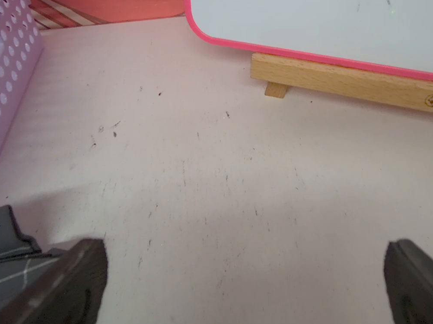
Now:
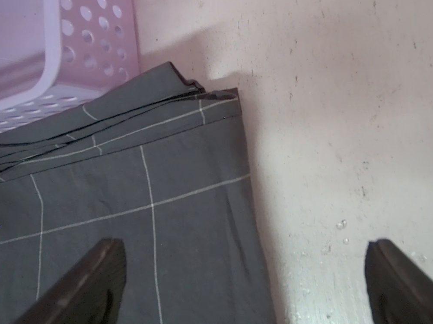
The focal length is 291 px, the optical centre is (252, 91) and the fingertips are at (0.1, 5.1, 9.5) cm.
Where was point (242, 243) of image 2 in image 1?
out of view
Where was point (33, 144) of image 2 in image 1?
out of view
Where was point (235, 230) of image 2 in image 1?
out of view
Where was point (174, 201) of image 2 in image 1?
out of view
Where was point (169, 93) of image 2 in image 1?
out of view
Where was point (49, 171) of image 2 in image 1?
out of view
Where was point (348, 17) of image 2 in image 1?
[205, 187]
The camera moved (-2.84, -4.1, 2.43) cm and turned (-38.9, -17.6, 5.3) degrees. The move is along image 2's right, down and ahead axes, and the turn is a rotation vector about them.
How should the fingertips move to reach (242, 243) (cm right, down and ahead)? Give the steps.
Match in image 1: out of view, so can't triangulate
Depth by eye ≈ 17.3 cm
Right of the camera ≈ -0.6 cm
Down from the camera ≈ 8.4 cm
From the fingertips = (right, down, depth) - fingertips = (-0.6, 8.4, 17.3) - (0.1, 5.1, 9.5) = (-0.7, 3.3, 7.8) cm
Between the fingers? no
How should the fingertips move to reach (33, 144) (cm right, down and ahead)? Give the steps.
Match in image 1: out of view, so can't triangulate
Depth by eye ≈ 20.9 cm
Right of the camera ≈ -15.8 cm
Down from the camera ≈ 3.6 cm
From the fingertips = (right, down, depth) - fingertips = (-15.8, 3.6, 20.9) - (0.1, 5.1, 9.5) = (-15.9, -1.5, 11.4) cm
Between the fingers? no
